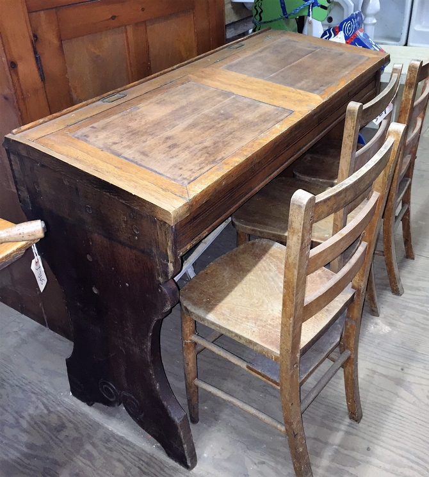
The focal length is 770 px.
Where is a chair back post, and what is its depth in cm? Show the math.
Pixel: (295, 322)
Opposite edges: (295, 468), (301, 189)
Span in the image = sqrt((301 - 295)^2 + (468 - 189)^2) = 279 px
Real span: about 59.0 cm
Distance = focal length * real span / span in the image = 770 * 59.0 / 279 = 162.8 cm
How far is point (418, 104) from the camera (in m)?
2.245
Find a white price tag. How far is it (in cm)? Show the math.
Pixel: (38, 269)
Opposite edges: (32, 245), (43, 290)
Span in the image = sqrt((43 - 32)^2 + (290 - 245)^2) = 46 px
Real span: about 11.0 cm
Distance = focal length * real span / span in the image = 770 * 11.0 / 46 = 184.1 cm
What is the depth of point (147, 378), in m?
1.910
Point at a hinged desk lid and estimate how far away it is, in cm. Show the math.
Pixel: (202, 118)
Opposite edges: (10, 138), (384, 54)
Span in the image = sqrt((384 - 10)^2 + (138 - 54)^2) = 383 px
Real span: about 95.5 cm
Distance = focal length * real span / span in the image = 770 * 95.5 / 383 = 192.0 cm
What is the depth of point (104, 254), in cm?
179.5
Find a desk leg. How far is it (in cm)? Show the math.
Pixel: (118, 331)
Opposite edges: (53, 214), (184, 466)
Span in the image = sqrt((184 - 53)^2 + (466 - 214)^2) = 284 px
Real span: about 70.2 cm
Distance = focal length * real span / span in the image = 770 * 70.2 / 284 = 190.3 cm
